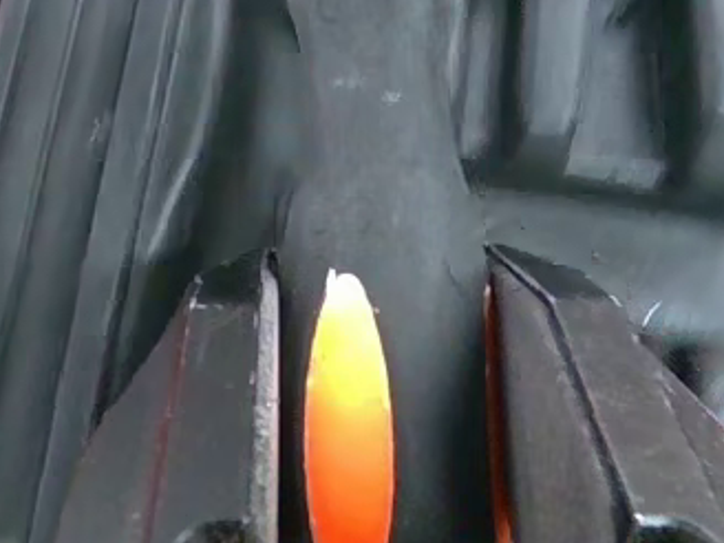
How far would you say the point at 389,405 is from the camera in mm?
80

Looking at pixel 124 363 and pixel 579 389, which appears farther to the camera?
pixel 124 363

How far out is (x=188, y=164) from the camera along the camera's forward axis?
103mm

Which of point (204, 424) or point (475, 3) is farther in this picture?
point (475, 3)

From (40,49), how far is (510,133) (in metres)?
0.060

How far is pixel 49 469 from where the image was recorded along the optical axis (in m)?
0.092

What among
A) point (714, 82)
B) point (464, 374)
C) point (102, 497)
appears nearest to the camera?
point (102, 497)

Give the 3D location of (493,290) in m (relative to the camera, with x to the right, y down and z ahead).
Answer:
(0.013, 0.002, 0.090)

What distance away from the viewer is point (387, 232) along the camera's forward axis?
0.085m

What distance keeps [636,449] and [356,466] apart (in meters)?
0.026

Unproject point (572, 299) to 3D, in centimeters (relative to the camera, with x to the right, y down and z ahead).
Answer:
(1.9, 0.2, 8.1)

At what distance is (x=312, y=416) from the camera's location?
3.18 inches

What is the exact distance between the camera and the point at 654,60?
0.121 m

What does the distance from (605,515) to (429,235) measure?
33 mm

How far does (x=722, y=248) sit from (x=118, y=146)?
0.262 ft

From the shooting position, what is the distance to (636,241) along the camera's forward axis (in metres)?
0.117

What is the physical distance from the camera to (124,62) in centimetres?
10.0

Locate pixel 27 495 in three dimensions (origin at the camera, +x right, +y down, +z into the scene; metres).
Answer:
(-0.036, 0.024, 0.091)

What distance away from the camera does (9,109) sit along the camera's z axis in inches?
3.65

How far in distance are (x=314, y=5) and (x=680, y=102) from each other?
53mm

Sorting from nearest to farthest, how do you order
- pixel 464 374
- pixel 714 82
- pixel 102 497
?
pixel 102 497
pixel 464 374
pixel 714 82

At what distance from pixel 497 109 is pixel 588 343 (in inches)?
2.00
